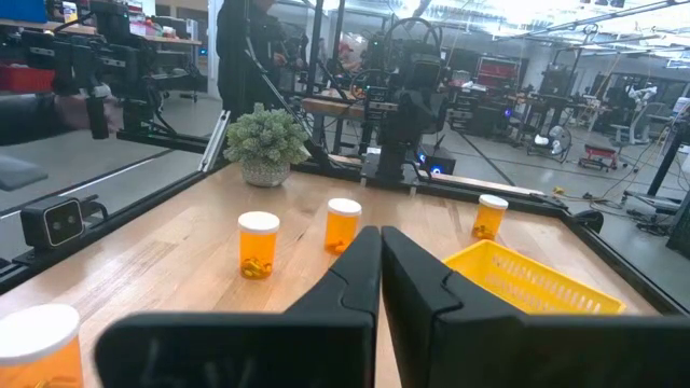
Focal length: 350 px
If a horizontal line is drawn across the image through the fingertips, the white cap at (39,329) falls below it.
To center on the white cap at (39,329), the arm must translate left.
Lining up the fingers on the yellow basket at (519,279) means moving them 199 millimetres to the right and 186 millimetres down.
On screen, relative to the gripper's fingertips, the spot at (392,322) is lower.
